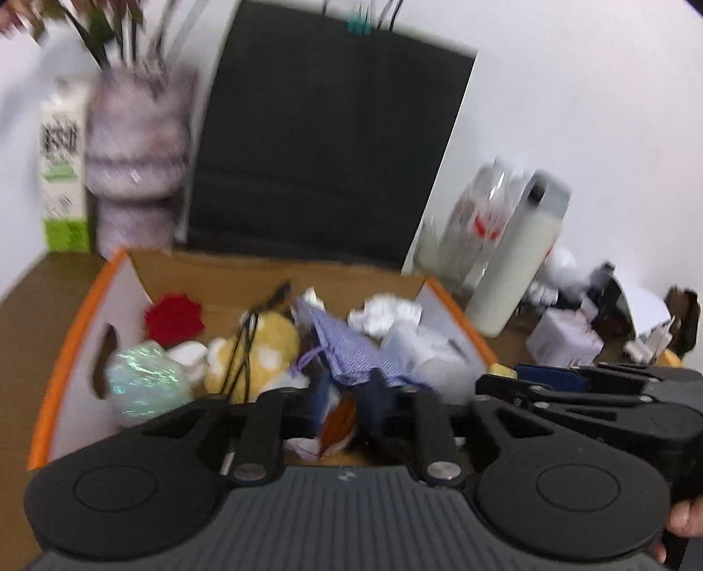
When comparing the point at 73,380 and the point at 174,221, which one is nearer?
the point at 73,380

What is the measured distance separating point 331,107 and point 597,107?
0.49 meters

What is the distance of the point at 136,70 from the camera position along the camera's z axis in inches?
8.51

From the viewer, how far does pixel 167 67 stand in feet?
0.77

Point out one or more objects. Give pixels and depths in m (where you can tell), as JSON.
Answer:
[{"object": "milk carton", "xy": [61, 174]}, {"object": "yellow plush toy", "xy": [258, 351], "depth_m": 0.219}, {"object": "open orange cardboard box", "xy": [76, 333], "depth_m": 0.159}, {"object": "purple cloth", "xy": [351, 347], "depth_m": 0.218}, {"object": "small dried orange leaf", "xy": [337, 422]}, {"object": "black paper bag", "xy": [324, 143], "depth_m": 0.311}]

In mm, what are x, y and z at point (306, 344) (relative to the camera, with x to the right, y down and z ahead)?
(-34, 44, 246)

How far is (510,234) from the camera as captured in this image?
0.38 meters

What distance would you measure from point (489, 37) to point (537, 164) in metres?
0.22

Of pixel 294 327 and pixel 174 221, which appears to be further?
pixel 174 221

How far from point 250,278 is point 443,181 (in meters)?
0.32

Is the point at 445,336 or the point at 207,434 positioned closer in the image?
the point at 207,434

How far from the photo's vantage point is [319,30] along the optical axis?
253 mm

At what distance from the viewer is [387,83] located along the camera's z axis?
11.25 inches

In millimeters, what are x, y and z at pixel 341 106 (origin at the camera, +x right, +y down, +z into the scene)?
(-9, -177, 295)

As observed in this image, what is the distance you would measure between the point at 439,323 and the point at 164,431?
0.31 m

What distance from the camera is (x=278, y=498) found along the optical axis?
5.0cm

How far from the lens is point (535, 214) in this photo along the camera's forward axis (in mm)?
348

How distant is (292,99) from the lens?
28.4 centimetres
